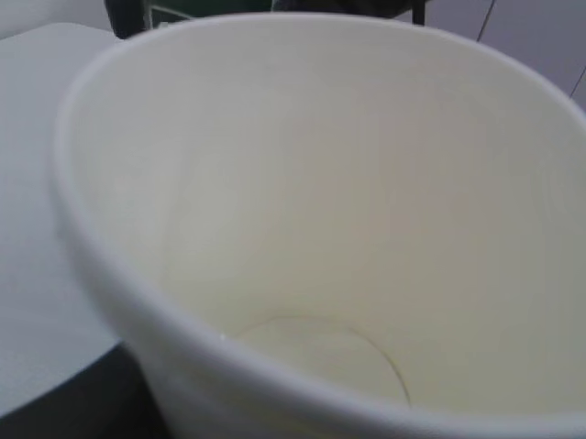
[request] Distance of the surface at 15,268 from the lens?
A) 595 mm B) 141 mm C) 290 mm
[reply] C)
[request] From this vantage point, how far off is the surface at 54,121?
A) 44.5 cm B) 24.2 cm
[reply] A)
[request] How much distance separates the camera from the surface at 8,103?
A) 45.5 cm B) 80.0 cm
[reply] A)
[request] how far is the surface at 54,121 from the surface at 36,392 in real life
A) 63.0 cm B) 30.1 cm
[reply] B)
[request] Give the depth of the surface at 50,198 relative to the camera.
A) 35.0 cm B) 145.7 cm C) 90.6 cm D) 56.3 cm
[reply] A)
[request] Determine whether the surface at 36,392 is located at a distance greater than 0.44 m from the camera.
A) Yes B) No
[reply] B)
